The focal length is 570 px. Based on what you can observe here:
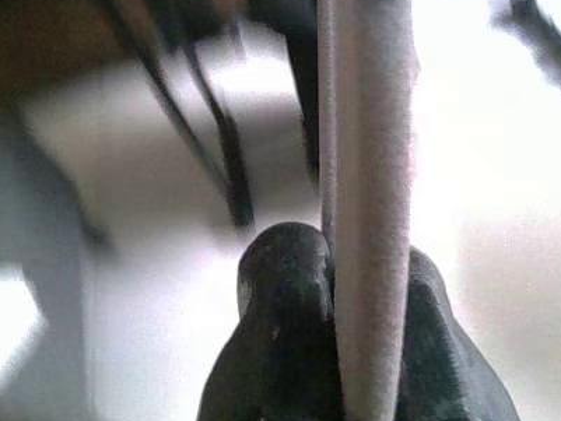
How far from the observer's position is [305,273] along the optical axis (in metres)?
0.07

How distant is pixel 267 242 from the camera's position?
0.284 feet

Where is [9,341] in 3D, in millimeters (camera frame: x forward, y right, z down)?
(584, -283, 136)

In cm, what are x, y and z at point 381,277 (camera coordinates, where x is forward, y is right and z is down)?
(5.4, 1.0, 0.6)

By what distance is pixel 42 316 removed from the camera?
27.43 inches

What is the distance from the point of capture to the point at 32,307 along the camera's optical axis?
0.68 metres

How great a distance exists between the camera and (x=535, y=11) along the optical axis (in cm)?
110.2

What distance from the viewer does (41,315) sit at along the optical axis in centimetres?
69.8

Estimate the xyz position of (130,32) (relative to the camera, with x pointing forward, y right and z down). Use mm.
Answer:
(764, -206, -244)

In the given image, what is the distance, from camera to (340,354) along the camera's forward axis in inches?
2.31

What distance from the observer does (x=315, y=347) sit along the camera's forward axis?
63 millimetres

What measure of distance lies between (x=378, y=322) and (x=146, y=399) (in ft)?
3.04

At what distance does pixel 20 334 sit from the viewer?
596mm
